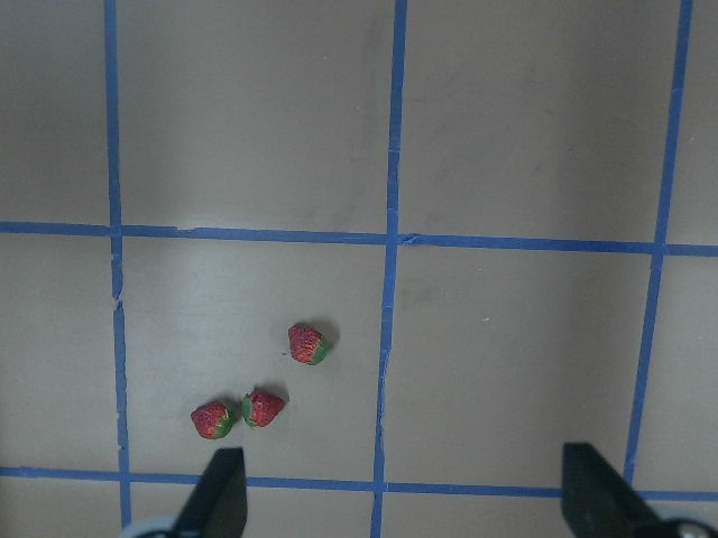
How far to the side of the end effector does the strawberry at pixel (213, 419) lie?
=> 14.5 cm to the left
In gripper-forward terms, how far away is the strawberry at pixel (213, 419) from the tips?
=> approximately 29.0 cm
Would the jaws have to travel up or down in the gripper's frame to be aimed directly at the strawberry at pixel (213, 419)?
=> down
